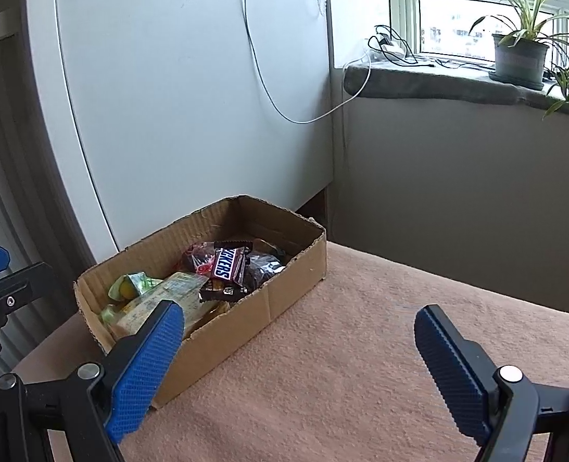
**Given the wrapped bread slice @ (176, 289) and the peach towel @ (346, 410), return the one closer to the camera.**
the peach towel

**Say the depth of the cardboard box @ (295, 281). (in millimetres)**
325 millimetres

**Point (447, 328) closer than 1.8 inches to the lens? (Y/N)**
N

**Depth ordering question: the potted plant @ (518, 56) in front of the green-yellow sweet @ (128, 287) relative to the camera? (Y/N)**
N

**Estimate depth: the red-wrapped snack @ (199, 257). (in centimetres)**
36.0 centimetres

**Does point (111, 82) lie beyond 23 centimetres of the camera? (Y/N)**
Y

